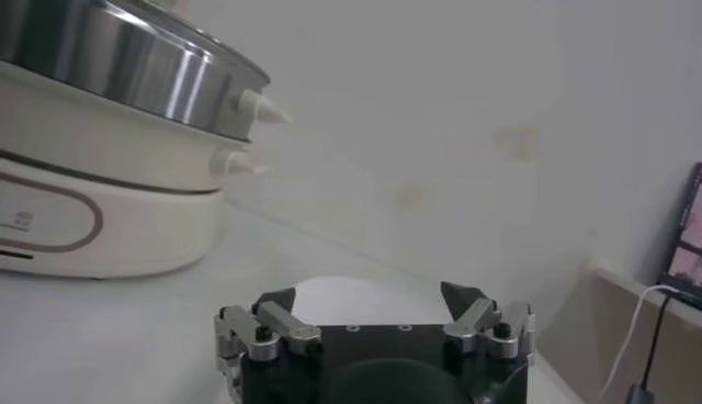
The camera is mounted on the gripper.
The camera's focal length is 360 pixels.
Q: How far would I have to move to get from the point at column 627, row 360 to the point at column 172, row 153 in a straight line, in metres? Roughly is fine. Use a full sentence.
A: The straight-line distance between the point at column 627, row 360 and the point at column 172, row 153 is 0.67 metres.
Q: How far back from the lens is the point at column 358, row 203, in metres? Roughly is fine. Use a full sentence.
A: The point at column 358, row 203 sits 0.69 metres from the camera.
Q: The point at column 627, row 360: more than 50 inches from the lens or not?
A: no
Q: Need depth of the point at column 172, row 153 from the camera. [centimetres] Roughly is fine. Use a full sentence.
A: The point at column 172, row 153 is at a depth of 30 centimetres.
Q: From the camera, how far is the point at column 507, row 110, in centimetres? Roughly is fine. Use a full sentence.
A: The point at column 507, row 110 appears at a camera distance of 67 centimetres.
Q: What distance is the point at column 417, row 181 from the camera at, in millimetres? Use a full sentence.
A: Seen from the camera, the point at column 417, row 181 lies at a depth of 684 millimetres.
